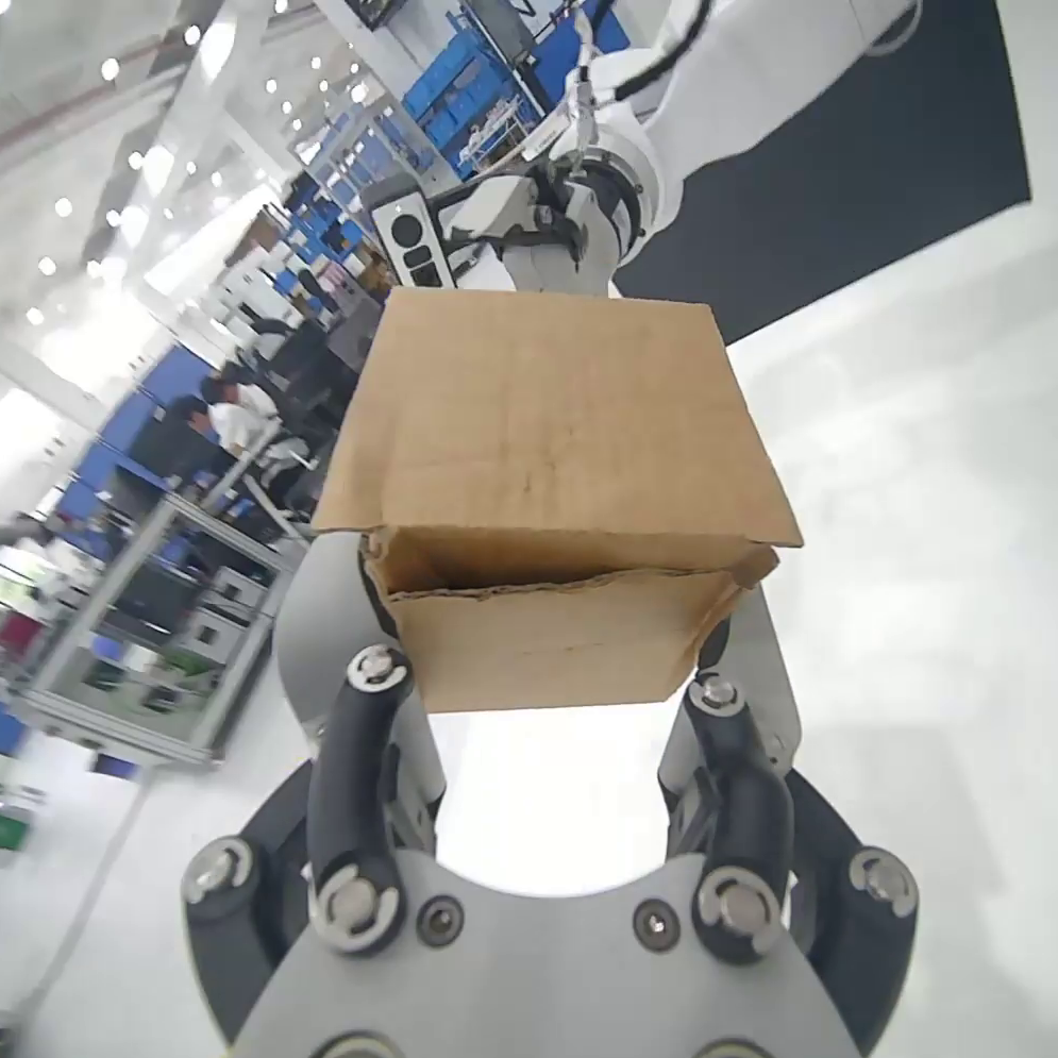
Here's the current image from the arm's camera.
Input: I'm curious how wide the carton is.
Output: That'd be about 8.5 cm.
